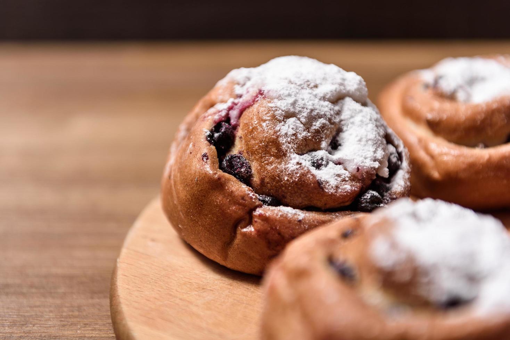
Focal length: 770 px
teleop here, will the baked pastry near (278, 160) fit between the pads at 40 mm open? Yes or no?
No
